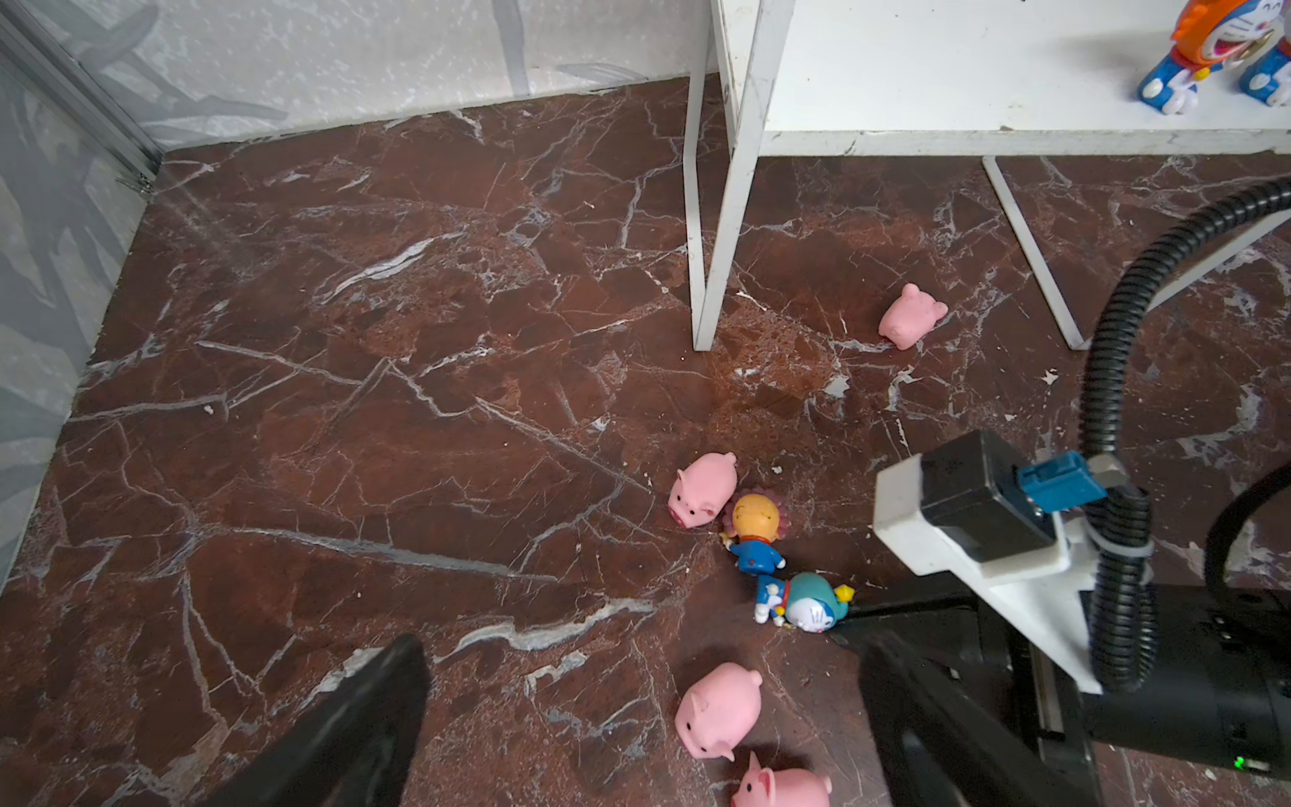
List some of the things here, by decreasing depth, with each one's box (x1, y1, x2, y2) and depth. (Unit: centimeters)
pink pig toy: [878, 283, 948, 350], 32.7 cm
pink pig toy: [669, 453, 737, 528], 27.1 cm
blue cartoon figurine: [721, 488, 789, 576], 26.5 cm
pink pig toy: [675, 662, 762, 761], 22.4 cm
white shelf: [712, 0, 1291, 156], 21.4 cm

